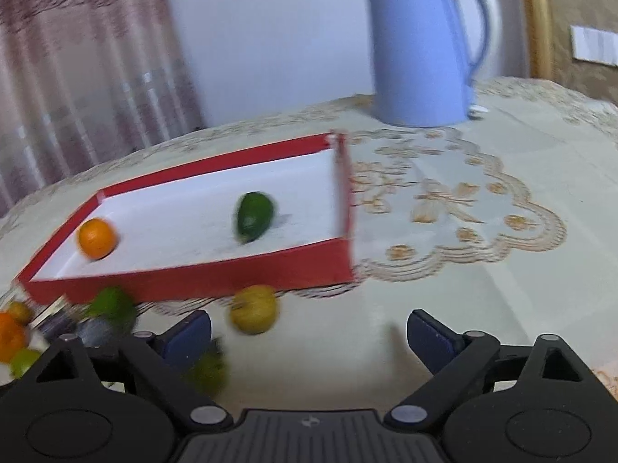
- deeper object, the blue kettle vs the small orange located at column 97, row 236: The blue kettle.
- the dark green oval fruit located at column 255, row 212 grasp width: 2.9 centimeters.
